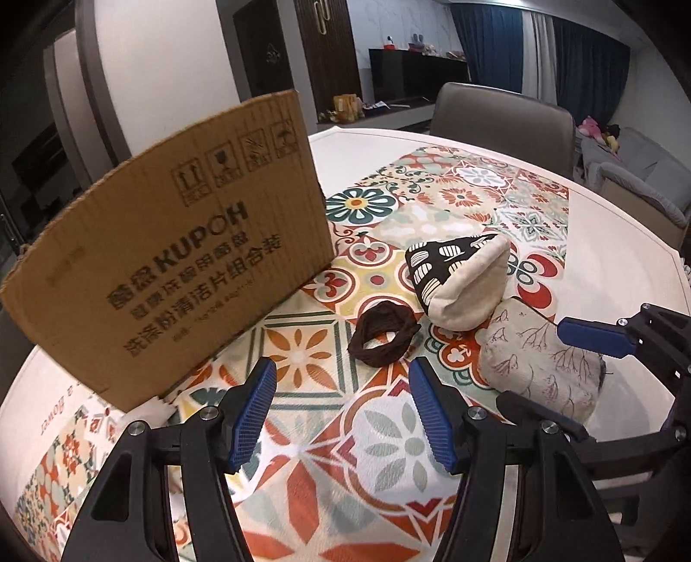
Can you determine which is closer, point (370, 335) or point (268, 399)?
point (268, 399)

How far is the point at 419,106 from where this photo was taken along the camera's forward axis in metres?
2.49

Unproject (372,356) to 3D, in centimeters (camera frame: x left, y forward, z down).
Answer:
(-1.9, 16.0, 3.8)

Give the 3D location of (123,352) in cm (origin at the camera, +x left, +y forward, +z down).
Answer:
(14.4, 12.8, 3.8)

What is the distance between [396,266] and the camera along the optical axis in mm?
231

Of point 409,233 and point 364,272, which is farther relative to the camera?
point 409,233

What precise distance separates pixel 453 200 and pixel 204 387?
0.33 m

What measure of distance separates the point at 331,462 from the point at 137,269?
15.8 centimetres

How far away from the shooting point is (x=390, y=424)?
14.4 cm

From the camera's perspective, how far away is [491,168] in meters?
0.36

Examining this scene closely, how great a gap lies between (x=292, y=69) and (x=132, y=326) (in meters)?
2.90

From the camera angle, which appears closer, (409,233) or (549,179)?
(409,233)

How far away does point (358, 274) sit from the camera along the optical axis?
0.758ft

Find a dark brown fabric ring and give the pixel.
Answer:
[382,337]

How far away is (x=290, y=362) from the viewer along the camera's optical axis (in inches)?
7.19

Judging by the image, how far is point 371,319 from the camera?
0.604ft

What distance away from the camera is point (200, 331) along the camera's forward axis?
6.69 inches

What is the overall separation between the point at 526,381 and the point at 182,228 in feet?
0.70

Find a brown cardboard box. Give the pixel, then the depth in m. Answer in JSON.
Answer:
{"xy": [173, 250], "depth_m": 0.130}
